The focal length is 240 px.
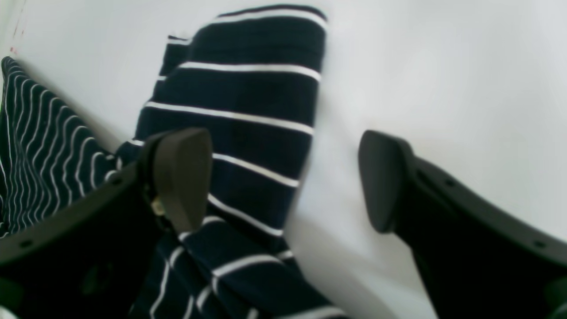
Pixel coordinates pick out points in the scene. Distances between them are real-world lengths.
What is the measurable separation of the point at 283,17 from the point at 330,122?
0.224 feet

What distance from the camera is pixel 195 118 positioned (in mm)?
137

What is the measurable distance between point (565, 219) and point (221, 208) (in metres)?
0.150

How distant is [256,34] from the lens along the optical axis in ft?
0.478

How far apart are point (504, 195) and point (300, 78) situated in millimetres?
103

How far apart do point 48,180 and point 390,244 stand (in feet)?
1.041

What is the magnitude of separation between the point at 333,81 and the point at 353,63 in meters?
0.013

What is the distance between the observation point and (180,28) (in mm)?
185

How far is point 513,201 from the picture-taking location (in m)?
0.090

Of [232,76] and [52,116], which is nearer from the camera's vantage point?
[232,76]

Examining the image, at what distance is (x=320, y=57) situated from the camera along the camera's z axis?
0.129 meters

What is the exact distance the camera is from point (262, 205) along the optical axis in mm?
137

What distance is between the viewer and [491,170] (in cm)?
9.4

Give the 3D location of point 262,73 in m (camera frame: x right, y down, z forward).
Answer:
(-0.012, -0.050, 0.141)

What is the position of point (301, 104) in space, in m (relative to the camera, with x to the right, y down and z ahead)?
(0.009, -0.030, 0.131)

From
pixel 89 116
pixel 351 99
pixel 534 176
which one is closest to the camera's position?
pixel 534 176

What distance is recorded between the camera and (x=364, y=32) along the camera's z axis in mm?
123

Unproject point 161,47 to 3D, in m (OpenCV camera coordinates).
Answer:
(-0.099, -0.091, 0.195)

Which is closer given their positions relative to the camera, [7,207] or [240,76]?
[240,76]

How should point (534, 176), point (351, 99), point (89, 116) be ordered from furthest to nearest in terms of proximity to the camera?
point (89, 116)
point (351, 99)
point (534, 176)

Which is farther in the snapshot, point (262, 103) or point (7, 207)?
point (7, 207)

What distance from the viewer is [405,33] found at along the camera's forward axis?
0.373 ft
